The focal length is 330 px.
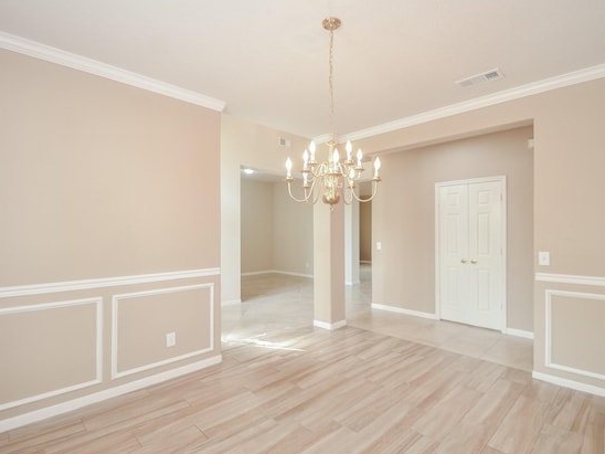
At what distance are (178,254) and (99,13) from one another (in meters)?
2.06

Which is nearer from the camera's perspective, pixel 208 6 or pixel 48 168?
pixel 208 6

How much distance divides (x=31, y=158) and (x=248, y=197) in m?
7.77

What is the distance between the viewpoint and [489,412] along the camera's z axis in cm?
263

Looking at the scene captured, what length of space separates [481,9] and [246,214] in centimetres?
859

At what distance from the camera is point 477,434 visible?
2.35m

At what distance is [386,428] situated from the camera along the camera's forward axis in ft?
7.96

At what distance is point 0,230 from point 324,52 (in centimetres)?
277

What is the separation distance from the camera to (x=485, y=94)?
3.38m

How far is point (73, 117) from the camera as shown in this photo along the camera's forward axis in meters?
2.69

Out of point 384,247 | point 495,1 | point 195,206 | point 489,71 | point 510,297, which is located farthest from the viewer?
point 384,247

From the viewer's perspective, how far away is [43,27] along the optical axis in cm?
230

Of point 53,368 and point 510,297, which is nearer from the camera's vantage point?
point 53,368

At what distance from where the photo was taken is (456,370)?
3.40m

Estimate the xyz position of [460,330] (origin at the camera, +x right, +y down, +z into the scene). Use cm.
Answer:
(228, 149, 471)

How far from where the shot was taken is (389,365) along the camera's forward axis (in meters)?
3.54

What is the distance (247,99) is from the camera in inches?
141

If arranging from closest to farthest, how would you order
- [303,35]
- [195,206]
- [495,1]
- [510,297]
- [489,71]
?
[495,1]
[303,35]
[489,71]
[195,206]
[510,297]

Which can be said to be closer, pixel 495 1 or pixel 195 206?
pixel 495 1

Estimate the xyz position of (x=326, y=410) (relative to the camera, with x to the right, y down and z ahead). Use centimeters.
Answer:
(19, 148, 265)

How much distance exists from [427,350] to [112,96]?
430 centimetres

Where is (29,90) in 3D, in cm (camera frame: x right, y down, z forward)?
(-210, -105, 250)

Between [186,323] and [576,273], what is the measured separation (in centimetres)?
377
